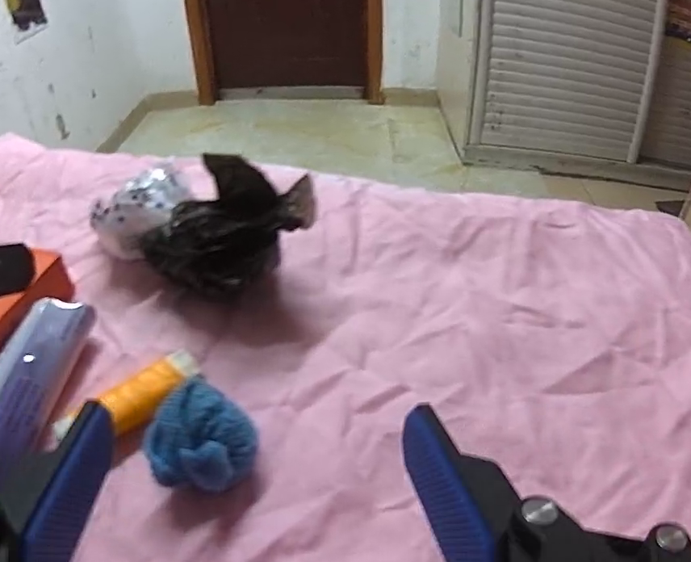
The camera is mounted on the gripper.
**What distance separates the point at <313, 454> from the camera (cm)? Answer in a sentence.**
Looking through the camera, the point at <313, 454> is about 15.8 cm away.

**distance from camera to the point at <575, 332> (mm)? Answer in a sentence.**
The point at <575, 332> lies at roughly 198 mm from the camera.

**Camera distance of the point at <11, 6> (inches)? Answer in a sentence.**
The point at <11, 6> is at a depth of 44.4 in.

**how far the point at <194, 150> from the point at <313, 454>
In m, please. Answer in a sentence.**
The real-world distance between the point at <194, 150> and the point at <313, 454> is approximately 1.978 m.

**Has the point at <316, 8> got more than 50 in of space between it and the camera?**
yes

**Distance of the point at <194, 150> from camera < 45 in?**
no

